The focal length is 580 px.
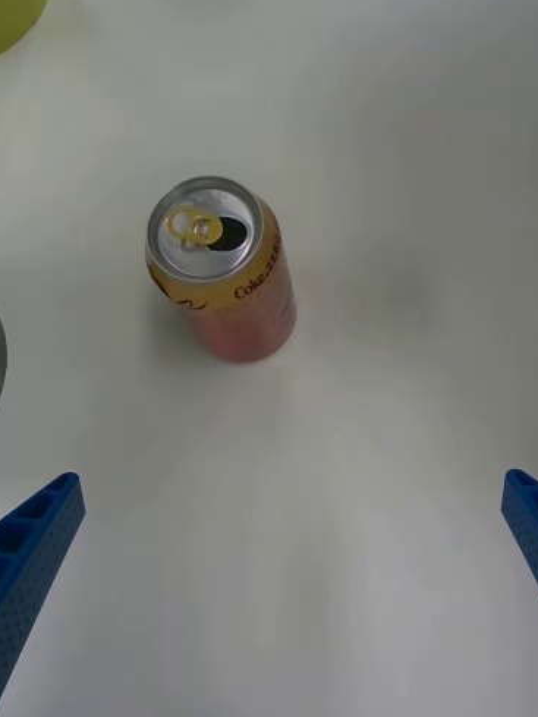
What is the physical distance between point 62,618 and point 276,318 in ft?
0.696

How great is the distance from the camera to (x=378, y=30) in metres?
0.426

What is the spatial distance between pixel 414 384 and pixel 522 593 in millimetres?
128

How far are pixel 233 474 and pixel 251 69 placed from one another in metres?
0.302

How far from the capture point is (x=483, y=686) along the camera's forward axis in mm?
306

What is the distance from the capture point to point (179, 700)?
325 millimetres

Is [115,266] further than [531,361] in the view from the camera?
Yes

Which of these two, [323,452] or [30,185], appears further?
[30,185]

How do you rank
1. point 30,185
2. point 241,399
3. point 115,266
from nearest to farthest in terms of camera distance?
point 241,399, point 115,266, point 30,185

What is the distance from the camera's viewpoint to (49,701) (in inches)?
13.15

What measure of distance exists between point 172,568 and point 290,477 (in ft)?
0.281

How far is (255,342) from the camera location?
32.7cm

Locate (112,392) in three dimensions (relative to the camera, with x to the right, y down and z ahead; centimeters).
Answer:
(-10.0, 2.1, 37.5)

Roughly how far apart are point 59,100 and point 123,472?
0.295m

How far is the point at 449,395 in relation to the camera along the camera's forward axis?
347 millimetres

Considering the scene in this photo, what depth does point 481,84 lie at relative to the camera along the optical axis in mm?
403

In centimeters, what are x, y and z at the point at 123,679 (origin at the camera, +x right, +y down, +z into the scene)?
(-8.0, 17.7, 33.1)

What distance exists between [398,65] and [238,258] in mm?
262

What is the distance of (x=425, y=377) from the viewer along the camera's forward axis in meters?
0.351

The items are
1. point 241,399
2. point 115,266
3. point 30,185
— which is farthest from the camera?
point 30,185

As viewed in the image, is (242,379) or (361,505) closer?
(361,505)

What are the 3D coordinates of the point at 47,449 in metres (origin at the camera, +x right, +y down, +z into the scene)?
(-0.139, 0.057, 0.372)

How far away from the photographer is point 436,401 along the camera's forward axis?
1.138 ft
